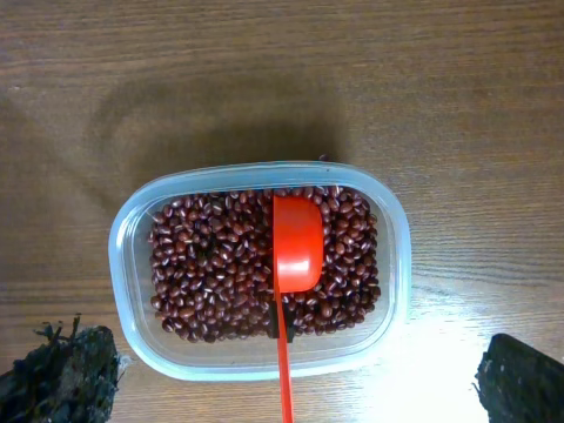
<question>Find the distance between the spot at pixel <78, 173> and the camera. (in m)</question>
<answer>Approximately 0.274 metres.</answer>
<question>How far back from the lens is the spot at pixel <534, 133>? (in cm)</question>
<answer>The spot at pixel <534, 133> sits about 25.8 centimetres away.</answer>
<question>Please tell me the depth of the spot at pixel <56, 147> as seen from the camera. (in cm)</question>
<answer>27.1 centimetres from the camera.</answer>
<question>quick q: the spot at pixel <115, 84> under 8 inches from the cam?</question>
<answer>No.</answer>
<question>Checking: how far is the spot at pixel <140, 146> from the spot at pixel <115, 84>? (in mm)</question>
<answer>About 44 millimetres, straight-line.</answer>
